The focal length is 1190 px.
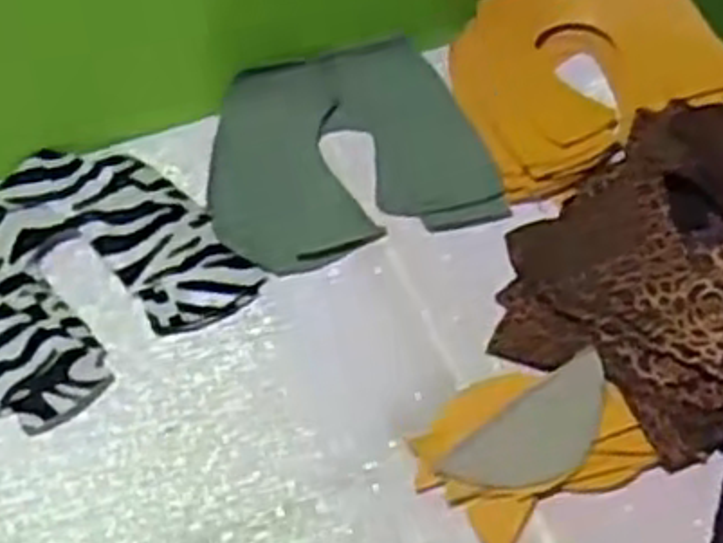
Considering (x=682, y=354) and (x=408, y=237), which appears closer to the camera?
(x=682, y=354)

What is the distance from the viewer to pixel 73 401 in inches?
24.86

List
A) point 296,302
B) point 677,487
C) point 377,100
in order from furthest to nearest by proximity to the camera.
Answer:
point 377,100, point 296,302, point 677,487

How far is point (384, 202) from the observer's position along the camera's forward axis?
2.328 feet

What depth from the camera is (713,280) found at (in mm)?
615

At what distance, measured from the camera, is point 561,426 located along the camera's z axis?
61.3 centimetres

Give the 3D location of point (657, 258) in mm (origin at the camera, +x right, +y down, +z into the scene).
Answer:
(159, -7, 638)

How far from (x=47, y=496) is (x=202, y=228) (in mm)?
174

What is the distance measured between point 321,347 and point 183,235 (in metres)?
0.106

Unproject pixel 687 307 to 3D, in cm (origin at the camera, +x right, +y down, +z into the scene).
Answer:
(16.8, 1.9, 61.2)

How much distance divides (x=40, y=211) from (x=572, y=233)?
0.308 m

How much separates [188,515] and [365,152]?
248 mm

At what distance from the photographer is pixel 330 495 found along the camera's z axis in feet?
1.990

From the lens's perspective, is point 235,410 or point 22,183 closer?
point 235,410

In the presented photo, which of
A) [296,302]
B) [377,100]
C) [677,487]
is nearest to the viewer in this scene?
[677,487]

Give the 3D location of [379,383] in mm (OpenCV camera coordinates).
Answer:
(10, 60, 640)

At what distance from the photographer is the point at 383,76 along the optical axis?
754mm

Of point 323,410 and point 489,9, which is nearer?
point 323,410

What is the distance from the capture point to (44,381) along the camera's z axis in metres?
0.632

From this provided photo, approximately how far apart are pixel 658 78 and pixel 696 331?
0.630 ft

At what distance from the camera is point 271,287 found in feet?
2.204

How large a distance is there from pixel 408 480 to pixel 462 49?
11.29 inches

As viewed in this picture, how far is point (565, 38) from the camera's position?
2.447ft
